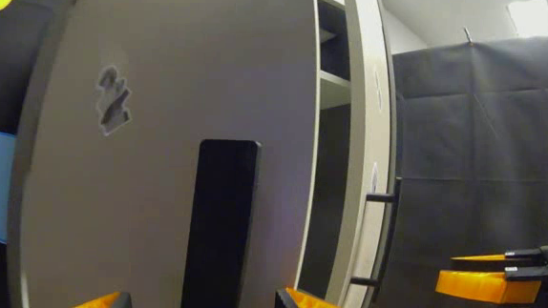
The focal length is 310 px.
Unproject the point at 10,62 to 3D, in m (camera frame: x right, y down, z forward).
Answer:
(-0.583, -0.246, 0.474)

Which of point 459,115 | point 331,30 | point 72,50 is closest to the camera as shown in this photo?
point 72,50

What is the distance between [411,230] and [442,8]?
68.45 inches

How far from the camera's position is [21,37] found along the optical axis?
0.487 meters

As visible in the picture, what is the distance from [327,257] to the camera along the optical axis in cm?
56.5

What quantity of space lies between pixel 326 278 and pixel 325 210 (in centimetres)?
15.7

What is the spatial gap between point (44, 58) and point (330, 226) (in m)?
0.562

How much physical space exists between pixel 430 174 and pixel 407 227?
0.840ft

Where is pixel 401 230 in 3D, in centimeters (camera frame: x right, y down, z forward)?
(55.1, 35.5, 118.0)

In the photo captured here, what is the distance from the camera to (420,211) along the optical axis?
3.734ft

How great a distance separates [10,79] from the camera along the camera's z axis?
476 mm

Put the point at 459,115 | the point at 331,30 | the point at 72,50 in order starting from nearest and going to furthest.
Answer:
the point at 72,50, the point at 331,30, the point at 459,115

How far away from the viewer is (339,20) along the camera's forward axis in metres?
0.550

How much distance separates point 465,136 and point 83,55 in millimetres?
1251

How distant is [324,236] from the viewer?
58.9 centimetres

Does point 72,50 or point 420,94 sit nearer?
point 72,50

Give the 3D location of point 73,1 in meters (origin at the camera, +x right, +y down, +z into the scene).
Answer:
(-0.212, -0.200, 0.248)

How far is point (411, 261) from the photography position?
42.73 inches

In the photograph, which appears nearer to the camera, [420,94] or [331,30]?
[331,30]

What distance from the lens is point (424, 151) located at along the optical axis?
47.18 inches

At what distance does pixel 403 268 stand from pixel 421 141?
0.594m

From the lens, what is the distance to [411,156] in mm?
1245
